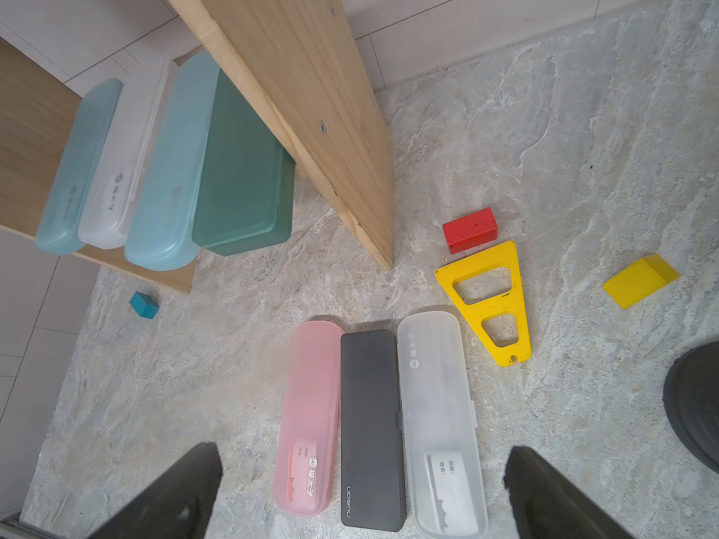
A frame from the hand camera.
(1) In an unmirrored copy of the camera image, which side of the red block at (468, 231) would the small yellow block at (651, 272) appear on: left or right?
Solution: right
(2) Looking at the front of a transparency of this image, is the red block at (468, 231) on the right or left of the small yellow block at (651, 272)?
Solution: left
